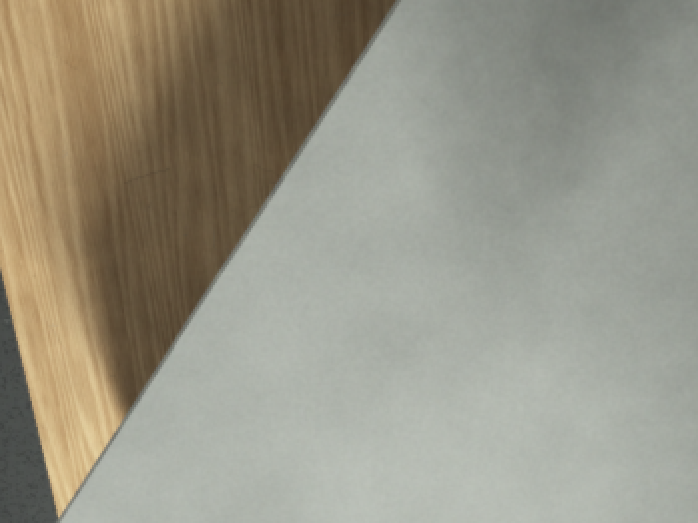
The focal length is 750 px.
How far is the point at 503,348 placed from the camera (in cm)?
16.2

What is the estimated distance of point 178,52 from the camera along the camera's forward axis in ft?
0.783

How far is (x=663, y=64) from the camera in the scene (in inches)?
5.87

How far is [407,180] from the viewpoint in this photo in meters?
0.154

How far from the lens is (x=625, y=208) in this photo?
155mm

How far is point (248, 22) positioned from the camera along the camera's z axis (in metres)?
0.237

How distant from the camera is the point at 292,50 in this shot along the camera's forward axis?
238 mm

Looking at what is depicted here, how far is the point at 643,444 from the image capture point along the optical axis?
16.7 cm
